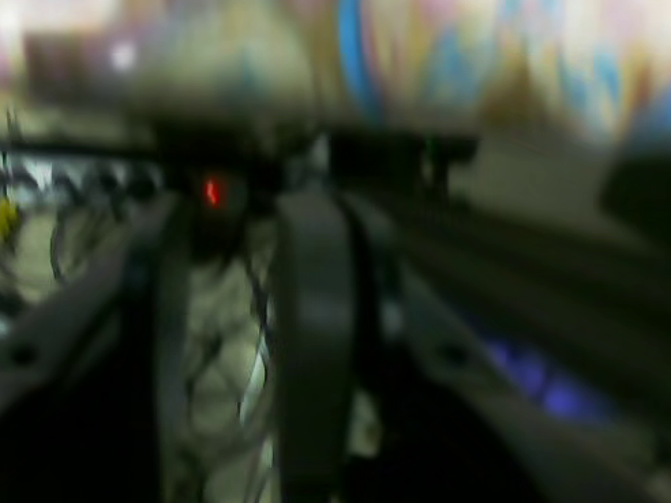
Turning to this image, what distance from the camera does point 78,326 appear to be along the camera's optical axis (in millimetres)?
85

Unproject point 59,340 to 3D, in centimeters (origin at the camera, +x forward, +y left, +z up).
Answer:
(8.3, 3.2, -1.0)

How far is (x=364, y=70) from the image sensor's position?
16.6 cm

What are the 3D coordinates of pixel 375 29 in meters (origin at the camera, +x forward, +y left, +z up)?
(0.165, -0.008, 0.048)

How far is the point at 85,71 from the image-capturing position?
158 mm

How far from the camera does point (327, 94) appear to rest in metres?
0.17

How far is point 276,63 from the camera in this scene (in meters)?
0.16

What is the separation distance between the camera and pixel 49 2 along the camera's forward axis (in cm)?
15.2

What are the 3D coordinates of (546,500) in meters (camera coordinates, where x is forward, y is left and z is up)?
(0.065, -0.018, -0.021)

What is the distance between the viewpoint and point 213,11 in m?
0.16

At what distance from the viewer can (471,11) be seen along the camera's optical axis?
168 mm

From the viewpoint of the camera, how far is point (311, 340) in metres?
0.09
